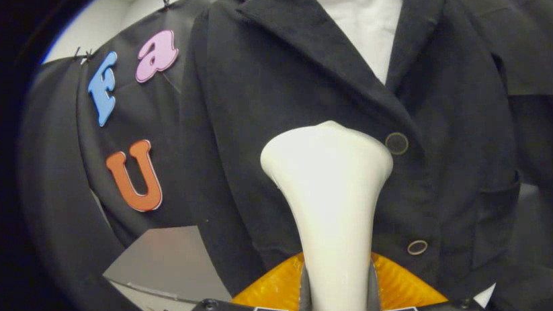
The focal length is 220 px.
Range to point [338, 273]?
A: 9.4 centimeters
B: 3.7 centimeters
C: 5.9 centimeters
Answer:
A
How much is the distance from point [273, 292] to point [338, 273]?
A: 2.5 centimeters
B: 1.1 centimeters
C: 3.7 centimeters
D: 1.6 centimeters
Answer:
C
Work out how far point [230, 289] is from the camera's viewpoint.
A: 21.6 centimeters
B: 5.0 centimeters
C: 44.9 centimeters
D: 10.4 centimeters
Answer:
A
